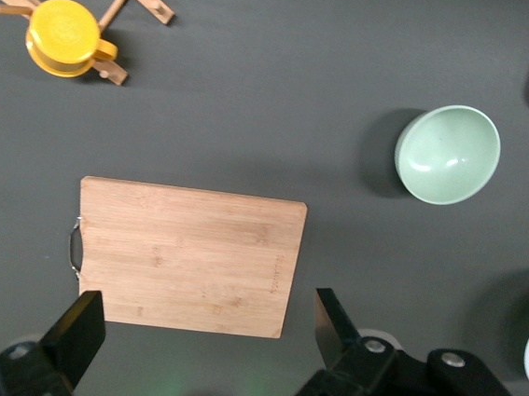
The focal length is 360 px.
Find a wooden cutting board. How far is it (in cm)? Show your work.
Location: (184, 258)
Edges: (83, 246), (293, 272)
Size in pixels = √((293 − 83)² + (272 − 246)²) = 212 px
Physical size ≈ 32.7 cm
Depth = focal length × physical size / size in pixels = 360 × 32.7 / 212 = 55.5 cm
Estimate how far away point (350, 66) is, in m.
0.49
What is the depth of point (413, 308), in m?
0.60
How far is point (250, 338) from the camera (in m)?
0.61
